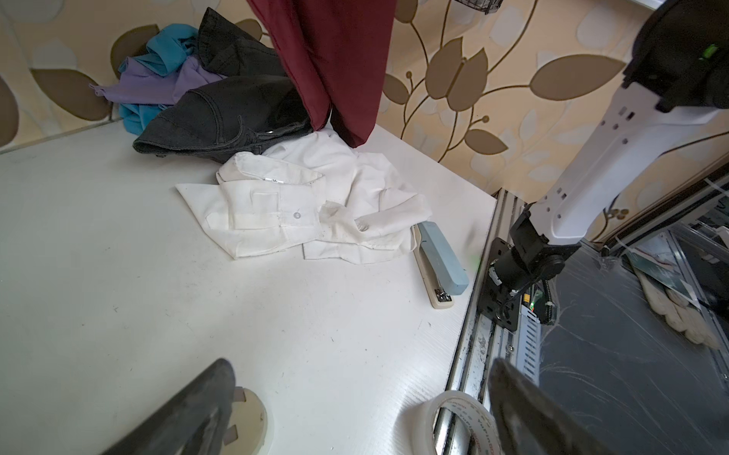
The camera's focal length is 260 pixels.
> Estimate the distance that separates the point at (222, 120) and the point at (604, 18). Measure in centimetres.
68.9 cm.
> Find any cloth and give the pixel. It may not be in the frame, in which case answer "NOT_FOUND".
(334, 58)
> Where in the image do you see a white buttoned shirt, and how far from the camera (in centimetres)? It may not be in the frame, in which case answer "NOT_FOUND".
(306, 209), 45.0 cm
